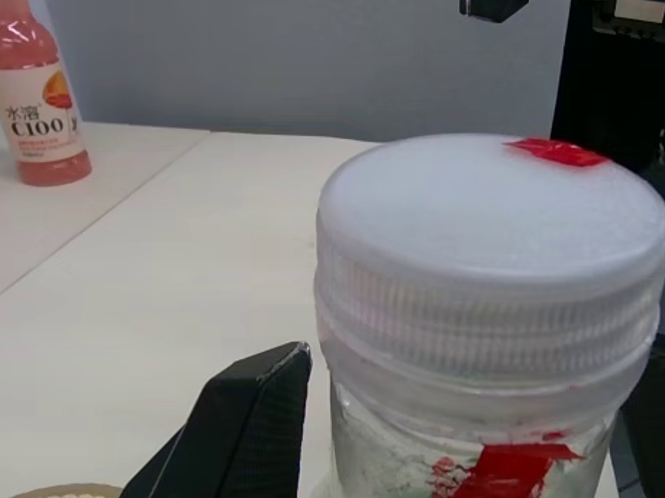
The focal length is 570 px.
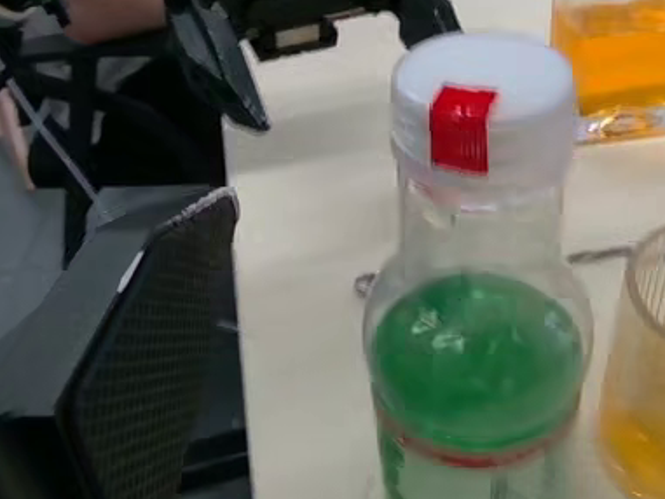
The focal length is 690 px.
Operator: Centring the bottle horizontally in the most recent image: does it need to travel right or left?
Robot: Left.
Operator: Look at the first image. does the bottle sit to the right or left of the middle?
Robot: Left.
